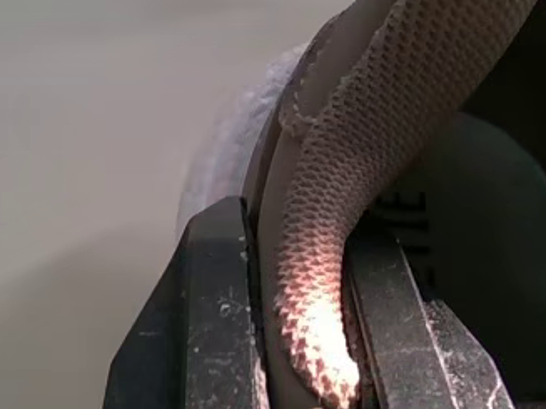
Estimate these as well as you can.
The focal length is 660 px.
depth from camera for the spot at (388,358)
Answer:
65 mm.
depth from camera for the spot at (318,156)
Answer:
72 mm.
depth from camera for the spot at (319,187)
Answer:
72 mm.
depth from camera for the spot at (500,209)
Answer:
115 mm.
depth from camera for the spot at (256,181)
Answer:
80 mm.
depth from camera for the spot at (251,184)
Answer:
81 mm.
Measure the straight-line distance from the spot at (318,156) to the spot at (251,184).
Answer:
Looks like 12 mm.
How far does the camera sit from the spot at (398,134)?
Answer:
Maybe 74 mm.
